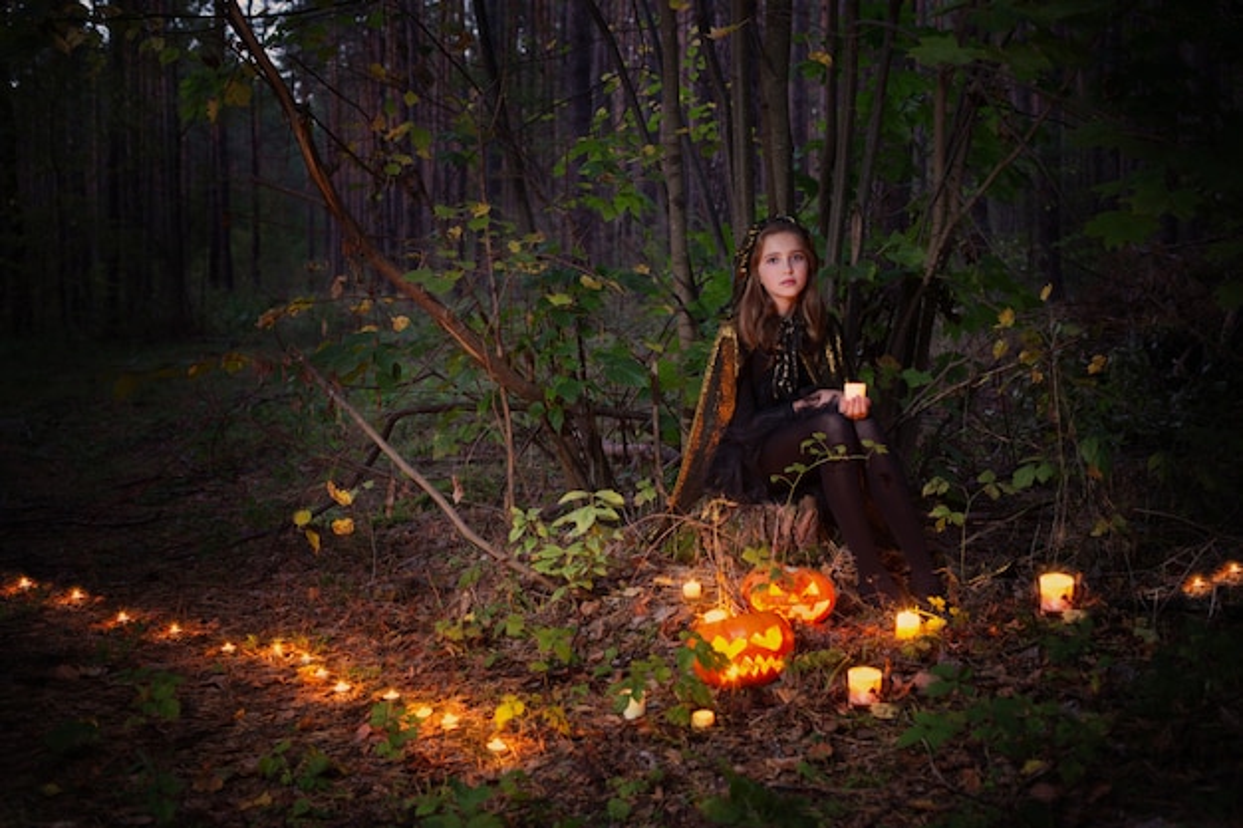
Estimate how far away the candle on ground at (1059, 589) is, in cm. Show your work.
Edges: (1056, 571), (1056, 613)
Real size ≈ 15.1 cm
Apparent size = 613 - 571 = 42 px
Focal length ≈ 930 px
Depth = focal length · real size / apparent size = 930 · 15.1 / 42 = 334.4 cm
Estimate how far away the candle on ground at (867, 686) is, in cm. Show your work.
Edges: (864, 665), (864, 707)
Real size ≈ 13.1 cm
Apparent size = 707 - 665 = 42 px
Depth = focal length · real size / apparent size = 930 · 13.1 / 42 = 290.1 cm
